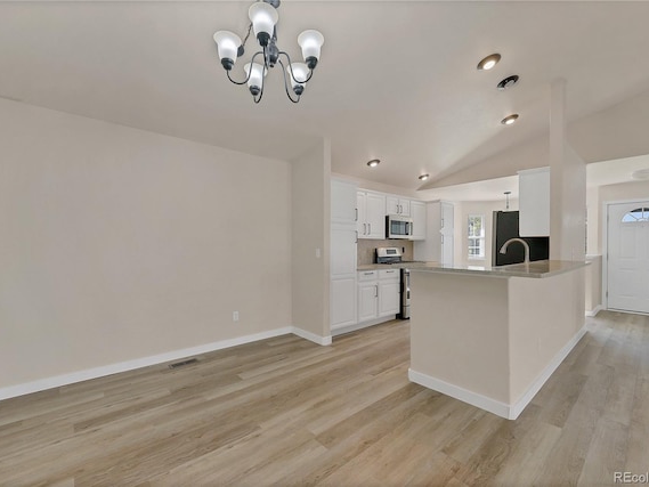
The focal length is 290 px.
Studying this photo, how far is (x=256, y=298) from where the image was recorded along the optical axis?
13.0 feet

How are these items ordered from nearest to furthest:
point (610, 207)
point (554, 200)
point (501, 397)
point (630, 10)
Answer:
point (501, 397), point (630, 10), point (554, 200), point (610, 207)

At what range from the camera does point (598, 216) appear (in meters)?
5.74

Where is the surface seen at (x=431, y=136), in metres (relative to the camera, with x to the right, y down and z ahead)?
(1.57, -1.57, 4.31)

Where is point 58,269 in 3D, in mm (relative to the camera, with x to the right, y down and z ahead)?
(-2437, 241, 2684)

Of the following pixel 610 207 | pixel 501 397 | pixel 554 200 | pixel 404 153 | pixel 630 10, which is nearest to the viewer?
pixel 501 397

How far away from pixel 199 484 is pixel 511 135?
569 cm

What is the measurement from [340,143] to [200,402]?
3377 mm

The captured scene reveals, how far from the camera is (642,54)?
3225 mm

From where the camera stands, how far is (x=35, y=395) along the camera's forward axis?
2521 mm

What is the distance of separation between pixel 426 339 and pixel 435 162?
138 inches

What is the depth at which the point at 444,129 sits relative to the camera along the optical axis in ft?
13.8

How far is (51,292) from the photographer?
2.65 m

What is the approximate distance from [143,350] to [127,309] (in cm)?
48

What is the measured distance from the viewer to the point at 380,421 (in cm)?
213

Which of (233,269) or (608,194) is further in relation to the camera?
(608,194)

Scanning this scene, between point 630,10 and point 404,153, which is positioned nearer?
point 630,10

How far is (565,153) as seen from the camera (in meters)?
3.61

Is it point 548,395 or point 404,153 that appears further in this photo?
point 404,153

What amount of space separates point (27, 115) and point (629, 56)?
604cm

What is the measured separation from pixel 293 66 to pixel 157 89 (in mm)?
1358

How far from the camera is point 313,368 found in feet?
9.97

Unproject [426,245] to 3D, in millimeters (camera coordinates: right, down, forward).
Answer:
(2059, 48, 5994)
